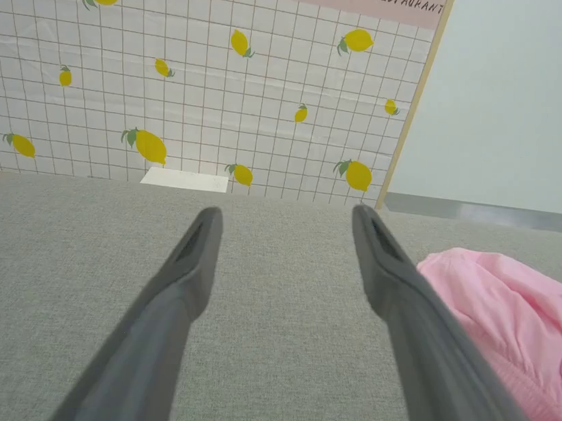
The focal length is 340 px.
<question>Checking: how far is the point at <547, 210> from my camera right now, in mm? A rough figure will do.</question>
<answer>1309 millimeters.</answer>
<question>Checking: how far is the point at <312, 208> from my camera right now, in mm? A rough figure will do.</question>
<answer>448 millimeters.</answer>
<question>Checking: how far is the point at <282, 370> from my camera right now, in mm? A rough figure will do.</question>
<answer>227 millimeters.</answer>
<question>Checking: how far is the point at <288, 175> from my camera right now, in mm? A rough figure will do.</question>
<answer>958 millimeters.</answer>
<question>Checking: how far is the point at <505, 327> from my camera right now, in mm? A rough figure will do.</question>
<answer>224 millimeters.</answer>
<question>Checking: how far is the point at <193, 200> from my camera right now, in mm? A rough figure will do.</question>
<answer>404 millimeters.</answer>
